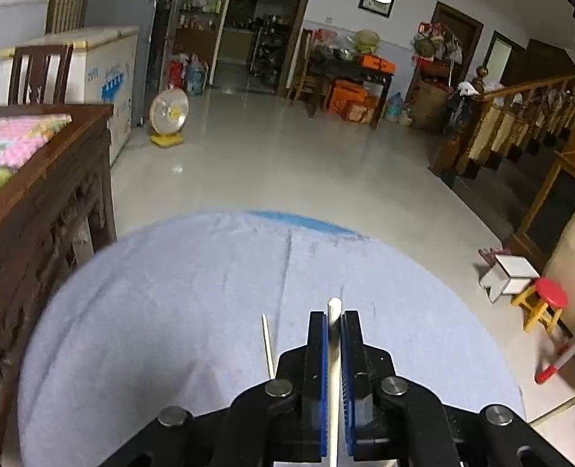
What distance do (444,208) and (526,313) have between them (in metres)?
1.200

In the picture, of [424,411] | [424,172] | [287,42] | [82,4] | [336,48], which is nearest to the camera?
[424,411]

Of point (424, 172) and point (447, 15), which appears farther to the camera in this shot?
point (447, 15)

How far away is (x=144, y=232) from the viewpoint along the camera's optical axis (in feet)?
2.291

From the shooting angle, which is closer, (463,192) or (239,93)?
(463,192)

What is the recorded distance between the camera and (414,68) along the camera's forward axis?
4.368m

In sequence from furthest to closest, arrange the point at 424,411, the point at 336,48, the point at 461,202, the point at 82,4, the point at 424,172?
the point at 336,48, the point at 424,172, the point at 461,202, the point at 82,4, the point at 424,411

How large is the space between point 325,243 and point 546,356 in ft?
5.244

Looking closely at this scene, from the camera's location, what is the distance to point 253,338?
0.539m

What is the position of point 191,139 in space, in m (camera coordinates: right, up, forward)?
(-0.820, 0.786, 2.713)

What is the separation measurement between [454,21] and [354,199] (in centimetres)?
392.8

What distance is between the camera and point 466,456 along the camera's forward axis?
0.060m

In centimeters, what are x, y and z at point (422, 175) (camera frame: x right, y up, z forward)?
(133.9, 58.0, 315.1)

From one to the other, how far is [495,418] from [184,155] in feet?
8.553

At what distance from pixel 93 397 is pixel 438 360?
58.6cm

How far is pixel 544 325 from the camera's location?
1.579 m

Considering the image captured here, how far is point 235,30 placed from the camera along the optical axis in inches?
181.30

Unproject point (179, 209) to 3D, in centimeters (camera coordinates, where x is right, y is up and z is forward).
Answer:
(-62.4, 13.7, 188.4)

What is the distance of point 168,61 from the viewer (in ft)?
10.830

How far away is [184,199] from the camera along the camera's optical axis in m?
1.979

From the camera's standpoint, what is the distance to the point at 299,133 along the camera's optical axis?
11.009 ft

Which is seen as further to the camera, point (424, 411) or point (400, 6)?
point (400, 6)

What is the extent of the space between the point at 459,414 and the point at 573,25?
6.106m
